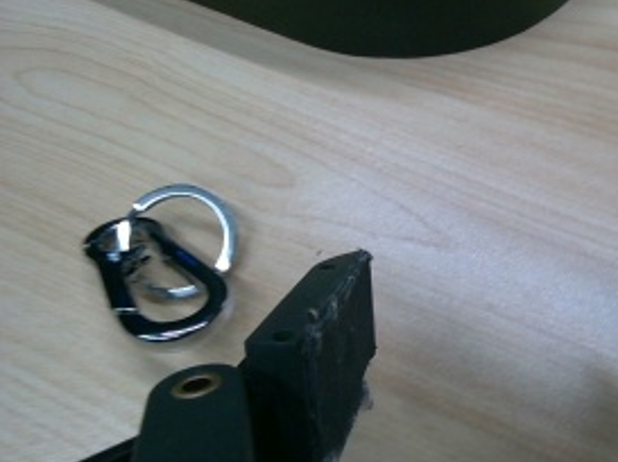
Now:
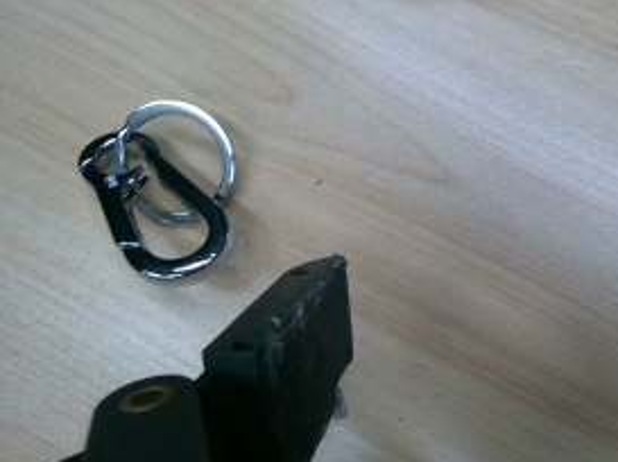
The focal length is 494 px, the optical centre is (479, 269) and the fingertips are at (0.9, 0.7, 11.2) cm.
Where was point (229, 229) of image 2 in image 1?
[228, 297]
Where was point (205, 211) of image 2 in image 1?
[205, 277]
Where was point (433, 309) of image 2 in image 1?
[437, 366]
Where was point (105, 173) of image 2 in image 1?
[108, 250]
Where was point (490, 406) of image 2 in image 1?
out of view
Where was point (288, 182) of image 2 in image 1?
[288, 255]
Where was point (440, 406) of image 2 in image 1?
out of view
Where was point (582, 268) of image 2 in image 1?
[576, 310]
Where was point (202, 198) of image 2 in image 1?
[203, 268]
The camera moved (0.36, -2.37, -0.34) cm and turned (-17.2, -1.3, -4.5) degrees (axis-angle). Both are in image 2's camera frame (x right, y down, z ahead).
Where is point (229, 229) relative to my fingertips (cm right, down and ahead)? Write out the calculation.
In image 1: (228, 297)
Lens distortion: small
Without the rotation = (228, 297) rotated by (17.2, 1.3, 4.5) degrees = (238, 127)
Shift in y = 127 - 229 = -102 px
Pixels from centre = 127 - 269 = -142 px
Depth = (focal length * move down - pixels from centre * move ahead) / shift = (494 * (-2.37) - (-142) * (-0.34)) / (-102) = (-1170.78 - 48.28) / (-102) = -1219.06 / (-102) = 12.0 cm
Right of the camera = (x - centre x) * depth / focal length = (229 - 479) * 12.0 / 494 = -6.1 cm
Down from the camera = (y - centre y) * depth / focal length = (229 - 269) * 12.0 / 494 = -1.0 cm
From the fingertips = (right, down, depth) - fingertips = (-6.1, -1.0, 12.0) - (0.9, 0.7, 11.2) = (-7.0, -1.7, 0.8) cm
Between the fingers? no
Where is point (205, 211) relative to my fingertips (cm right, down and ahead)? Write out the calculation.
In image 1: (205, 277)
Lens distortion: small
Without the rotation = (205, 277) rotated by (17.2, 1.3, 4.5) degrees = (213, 103)
Shift in y = 103 - 211 = -108 px
Pixels from centre = 103 - 269 = -166 px
Depth = (focal length * move down - pixels from centre * move ahead) / shift = (494 * (-2.37) - (-166) * (-0.34)) / (-108) = (-1170.78 - 56.44) / (-108) = -1227.22 / (-108) = 11.4 cm
Right of the camera = (x - centre x) * depth / focal length = (205 - 479) * 11.4 / 494 = -6.3 cm
Down from the camera = (y - centre y) * depth / focal length = (211 - 269) * 11.4 / 494 = -1.3 cm
From the fingertips = (right, down, depth) - fingertips = (-6.3, -1.3, 11.4) - (0.9, 0.7, 11.2) = (-7.2, -2.0, 0.2) cm
Between the fingers? no
